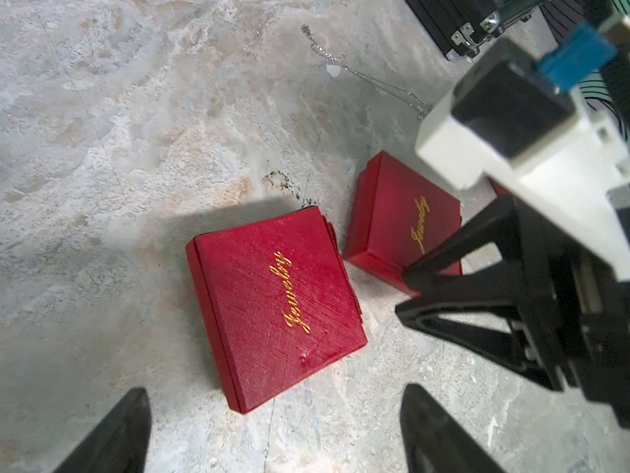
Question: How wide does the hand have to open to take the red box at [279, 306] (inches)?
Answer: About 3.5 in.

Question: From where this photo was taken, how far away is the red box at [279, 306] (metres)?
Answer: About 0.181 m.

